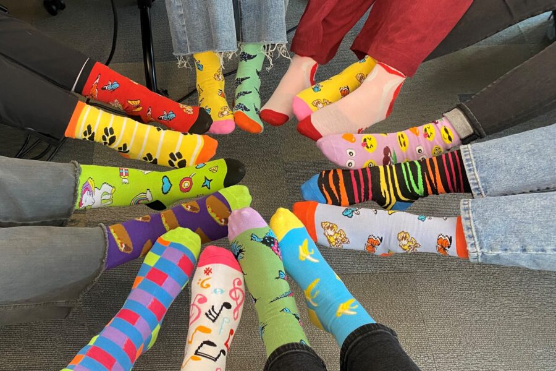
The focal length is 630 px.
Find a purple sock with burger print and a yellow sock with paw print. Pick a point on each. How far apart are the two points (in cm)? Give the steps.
Purple sock with burger print: pixel (173, 218), depth ≈ 110.0 cm
Yellow sock with paw print: pixel (140, 138), depth ≈ 112.0 cm
Difference across the image ≈ 15.4 cm
Depth difference = 112.0 − 110.0 = 2.0 cm
Total distance = √(difference across the image² + depth difference²) = √(15.4² + 2.0²) = 15.5 cm
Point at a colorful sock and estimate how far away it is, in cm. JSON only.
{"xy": [381, 230], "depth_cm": 106.1}
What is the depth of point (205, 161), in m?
1.183
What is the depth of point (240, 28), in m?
1.238
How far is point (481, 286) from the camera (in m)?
1.167
